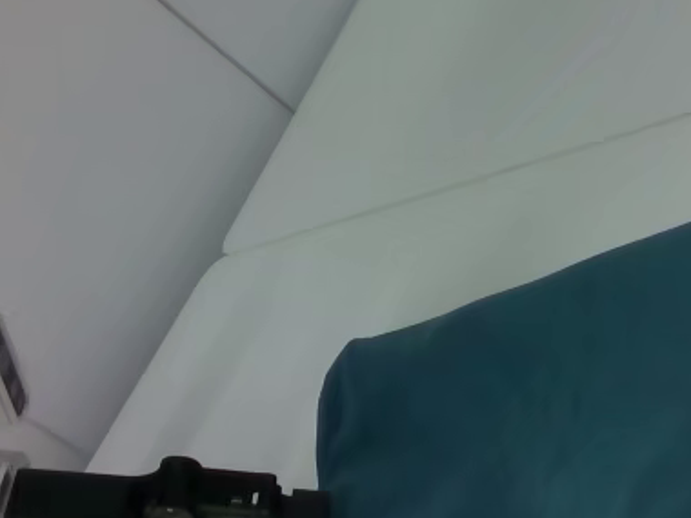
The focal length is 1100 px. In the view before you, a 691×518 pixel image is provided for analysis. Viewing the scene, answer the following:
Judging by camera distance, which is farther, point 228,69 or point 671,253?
point 228,69

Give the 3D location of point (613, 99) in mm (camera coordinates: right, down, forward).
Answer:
(162, -97, 659)

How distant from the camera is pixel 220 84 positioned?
1154mm

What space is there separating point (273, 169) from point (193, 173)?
86 mm

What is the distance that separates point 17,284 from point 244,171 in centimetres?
26.0

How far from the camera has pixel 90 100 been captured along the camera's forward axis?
108.1 cm

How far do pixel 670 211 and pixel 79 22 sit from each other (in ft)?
2.336

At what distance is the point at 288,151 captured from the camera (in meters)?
1.101

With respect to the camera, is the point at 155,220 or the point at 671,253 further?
the point at 155,220

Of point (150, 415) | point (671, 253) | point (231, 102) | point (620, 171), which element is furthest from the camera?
point (231, 102)

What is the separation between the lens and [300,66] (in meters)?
1.205

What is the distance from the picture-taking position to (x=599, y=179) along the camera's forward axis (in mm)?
618

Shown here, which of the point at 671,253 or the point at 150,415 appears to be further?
the point at 150,415

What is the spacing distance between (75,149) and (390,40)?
1.050ft

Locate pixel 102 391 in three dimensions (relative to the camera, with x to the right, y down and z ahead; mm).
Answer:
(-229, 125, 1056)

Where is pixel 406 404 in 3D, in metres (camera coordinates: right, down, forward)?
(0.033, 0.078, 0.590)

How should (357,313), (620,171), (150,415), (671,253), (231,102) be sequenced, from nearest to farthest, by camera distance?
(671,253)
(620,171)
(357,313)
(150,415)
(231,102)

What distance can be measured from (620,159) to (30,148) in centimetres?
62.7

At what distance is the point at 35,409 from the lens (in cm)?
102.4

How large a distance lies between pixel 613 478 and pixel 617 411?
0.039 meters

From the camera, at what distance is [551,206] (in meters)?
0.639

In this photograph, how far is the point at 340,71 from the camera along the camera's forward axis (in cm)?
112.5

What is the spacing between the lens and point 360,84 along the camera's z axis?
1.047 m
